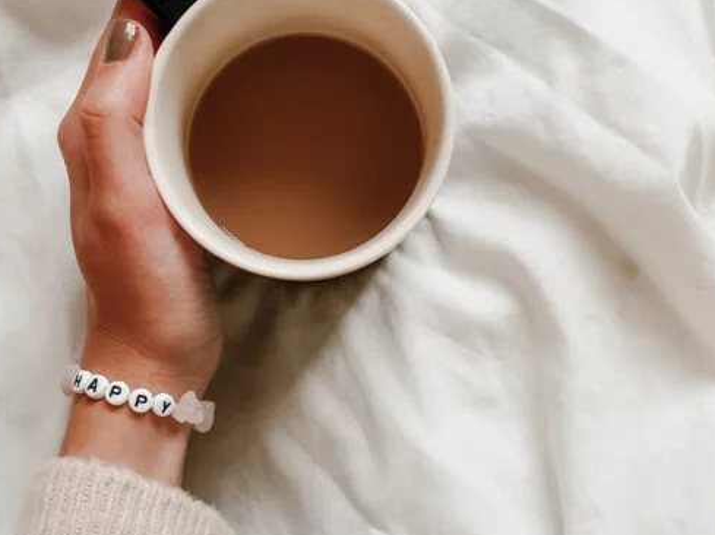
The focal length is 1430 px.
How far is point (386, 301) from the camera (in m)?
0.466
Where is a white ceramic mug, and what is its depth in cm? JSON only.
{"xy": [250, 27], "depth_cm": 45.8}
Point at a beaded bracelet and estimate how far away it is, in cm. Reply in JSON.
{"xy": [142, 399], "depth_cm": 43.4}
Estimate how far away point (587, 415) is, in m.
0.448
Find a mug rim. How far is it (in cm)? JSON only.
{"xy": [351, 255], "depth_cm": 41.3}
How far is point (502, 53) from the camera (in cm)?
47.7
